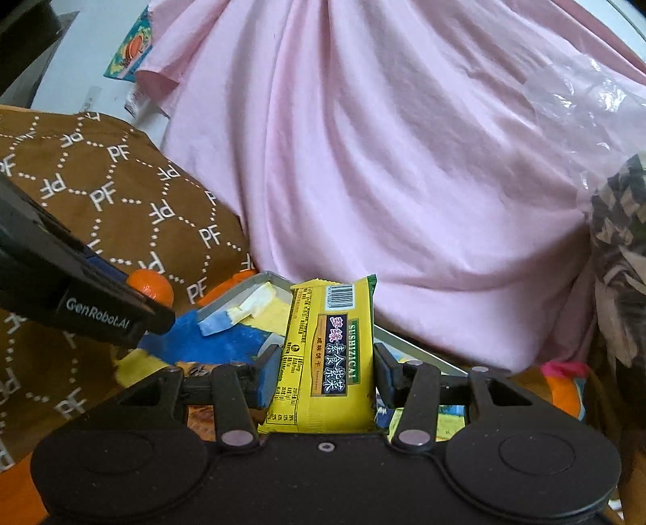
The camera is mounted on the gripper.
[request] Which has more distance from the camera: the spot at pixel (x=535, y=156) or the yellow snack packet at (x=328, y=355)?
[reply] the spot at pixel (x=535, y=156)
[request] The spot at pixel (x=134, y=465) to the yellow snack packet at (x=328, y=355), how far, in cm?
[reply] 10.0 centimeters
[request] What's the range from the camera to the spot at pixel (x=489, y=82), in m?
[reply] 0.381 meters
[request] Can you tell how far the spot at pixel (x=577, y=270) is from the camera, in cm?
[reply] 40.7 centimeters
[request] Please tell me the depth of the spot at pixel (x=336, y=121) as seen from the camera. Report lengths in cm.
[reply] 40.4 centimeters
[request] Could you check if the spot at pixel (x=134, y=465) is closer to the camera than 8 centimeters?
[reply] yes
